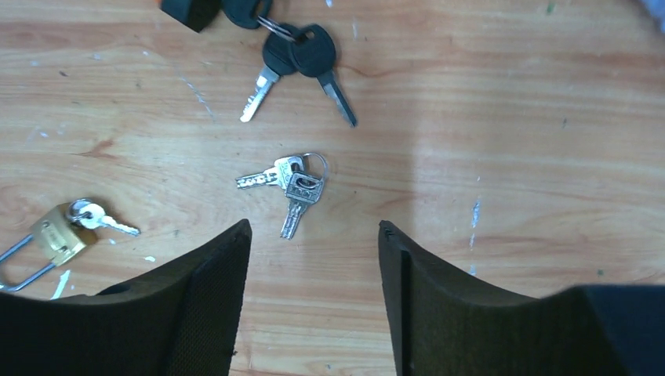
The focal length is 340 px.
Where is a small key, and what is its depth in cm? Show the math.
Pixel: (303, 192)
Edges: (287, 239), (309, 174)
Size in pixels = sqrt((309 - 287)^2 + (239 - 174)^2) = 69 px
Physical size: about 4.0 cm
Distance from the camera = focal length * physical size / size in pixels = 340 * 4.0 / 69 = 19.7 cm
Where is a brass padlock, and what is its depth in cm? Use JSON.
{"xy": [63, 238], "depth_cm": 19.6}
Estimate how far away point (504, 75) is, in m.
0.164
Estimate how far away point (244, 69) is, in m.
0.179
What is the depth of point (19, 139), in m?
0.201
